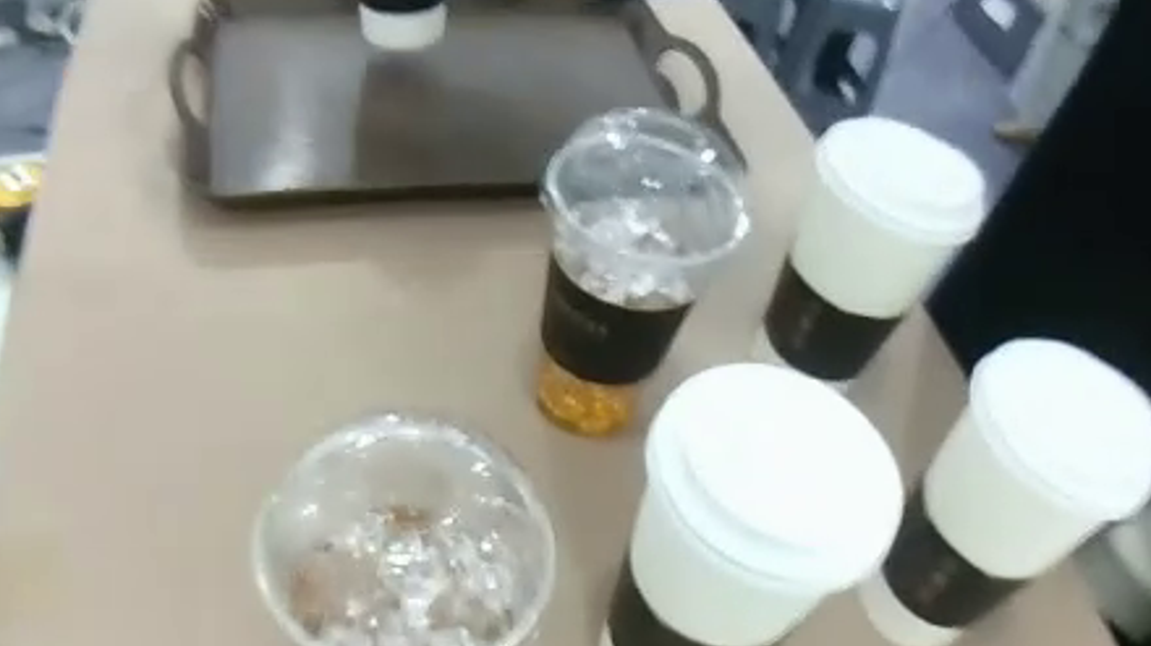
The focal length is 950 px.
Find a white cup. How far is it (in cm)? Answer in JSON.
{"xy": [893, 205], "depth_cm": 43.2}
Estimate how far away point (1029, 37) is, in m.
2.815
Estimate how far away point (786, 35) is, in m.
2.183
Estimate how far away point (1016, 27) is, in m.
2.873
